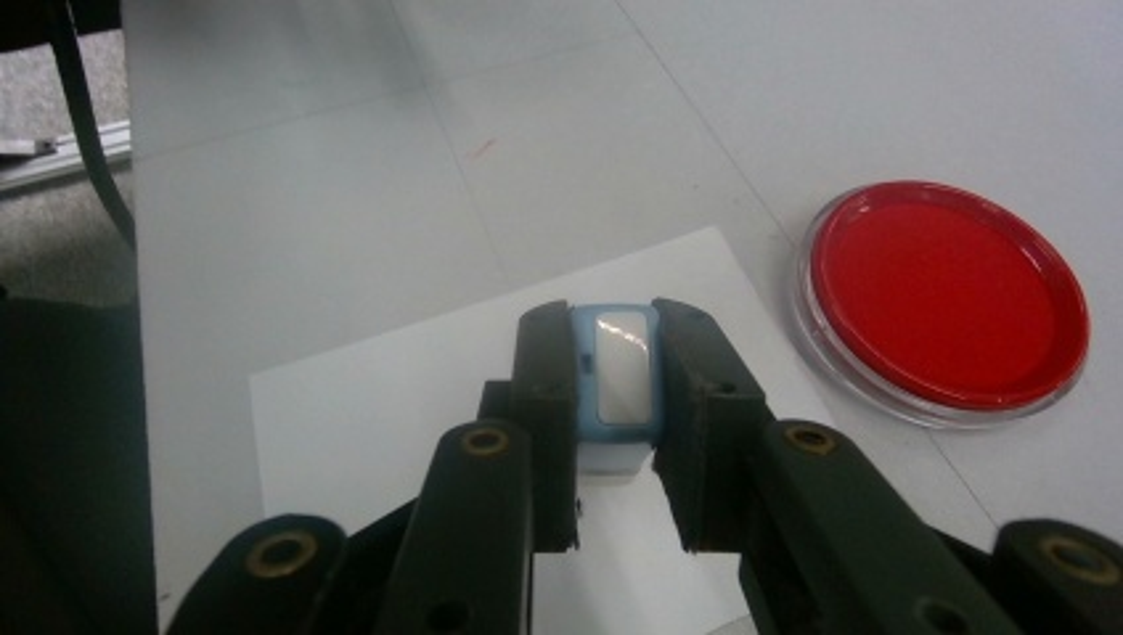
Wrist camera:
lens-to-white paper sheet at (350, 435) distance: 156 millimetres
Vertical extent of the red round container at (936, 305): 15 millimetres
